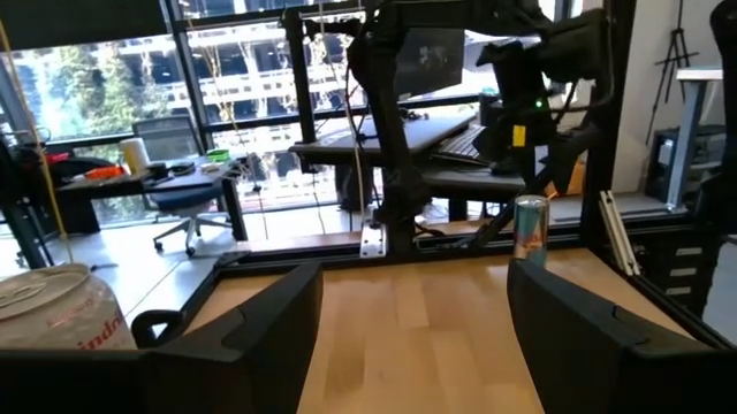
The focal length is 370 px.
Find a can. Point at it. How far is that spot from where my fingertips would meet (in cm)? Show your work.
Where the fingertips would meet: pixel (406, 276), depth ≈ 11.0 cm
Can: pixel (531, 205), depth ≈ 58.8 cm
Forward = object depth - fingertip depth = 58.8 - 11.0 = 47.8 cm
Right of the fingertips ≈ 24.2 cm
Down from the fingertips ≈ -2.9 cm
Distance = √(forward² + right² + down²) = √(47.8² + 24.2² + (-2.9)²) = 53.7 cm
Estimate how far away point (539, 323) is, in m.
0.085
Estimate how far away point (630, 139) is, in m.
3.270
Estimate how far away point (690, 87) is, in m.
2.133
